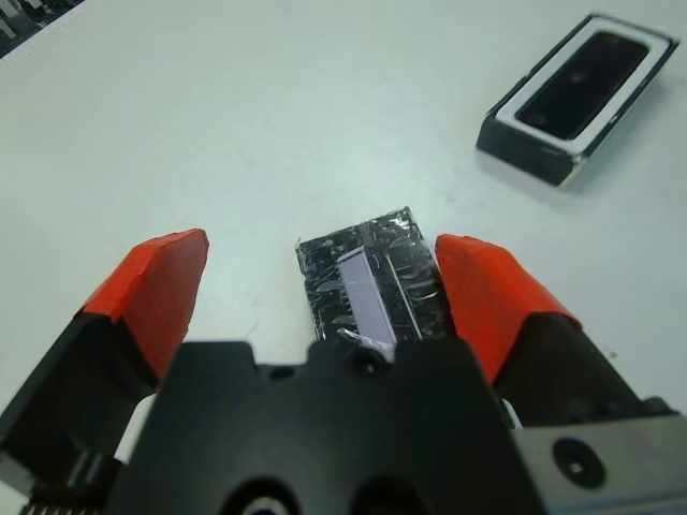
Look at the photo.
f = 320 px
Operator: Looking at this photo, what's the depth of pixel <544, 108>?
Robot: 5.9 inches
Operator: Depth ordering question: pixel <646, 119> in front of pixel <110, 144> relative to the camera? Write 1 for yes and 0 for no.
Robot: 1
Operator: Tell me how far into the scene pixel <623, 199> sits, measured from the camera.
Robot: 5.7 inches
